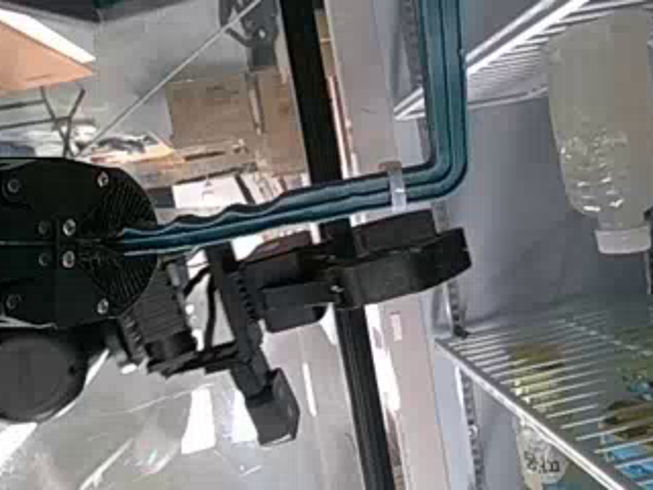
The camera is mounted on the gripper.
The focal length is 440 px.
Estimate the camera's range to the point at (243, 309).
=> around 12.6 inches
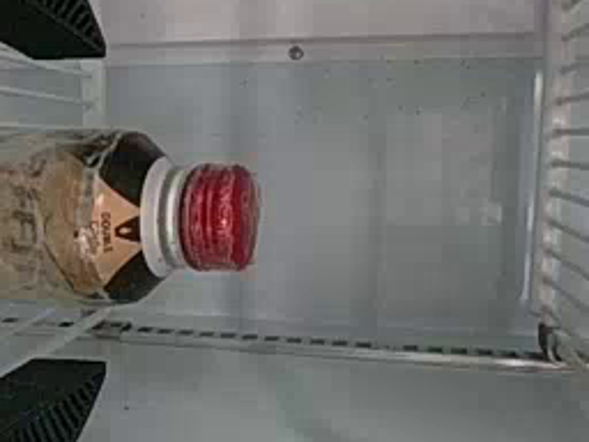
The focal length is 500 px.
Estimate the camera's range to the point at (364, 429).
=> around 8.9 inches
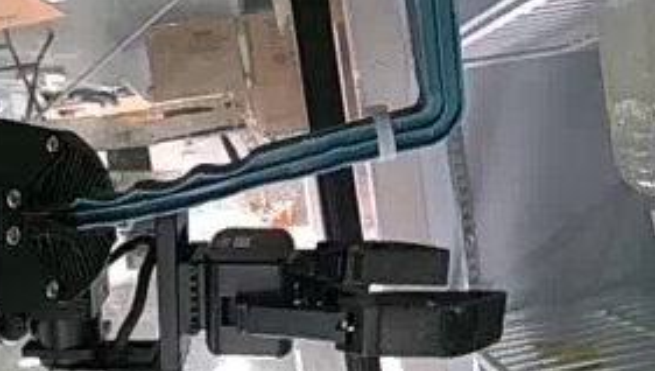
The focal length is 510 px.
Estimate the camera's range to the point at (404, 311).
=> around 9.5 inches
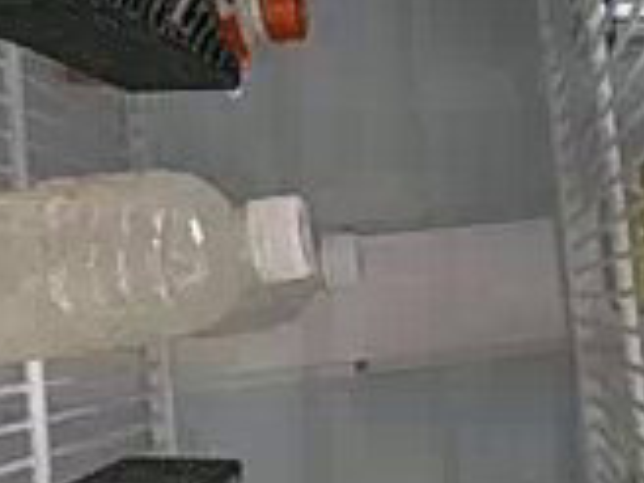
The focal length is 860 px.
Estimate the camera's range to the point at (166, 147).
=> around 25.0 inches
